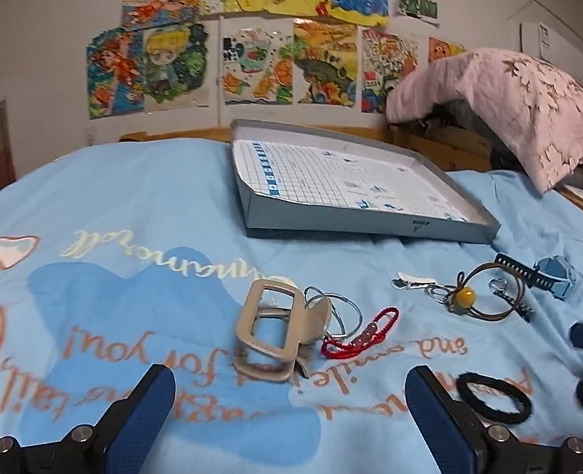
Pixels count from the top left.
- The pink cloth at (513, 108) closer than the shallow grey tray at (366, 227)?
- Nope.
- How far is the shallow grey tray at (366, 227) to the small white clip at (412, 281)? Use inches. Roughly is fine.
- 3 inches.
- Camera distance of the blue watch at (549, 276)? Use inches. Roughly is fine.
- 10 inches.
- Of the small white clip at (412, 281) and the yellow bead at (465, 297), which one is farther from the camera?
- The small white clip.
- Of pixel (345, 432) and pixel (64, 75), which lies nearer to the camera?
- Pixel (345, 432).
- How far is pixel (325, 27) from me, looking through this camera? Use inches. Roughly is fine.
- 39 inches.
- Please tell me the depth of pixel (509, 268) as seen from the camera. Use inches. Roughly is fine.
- 11 inches.
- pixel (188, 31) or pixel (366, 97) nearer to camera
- Pixel (188, 31).
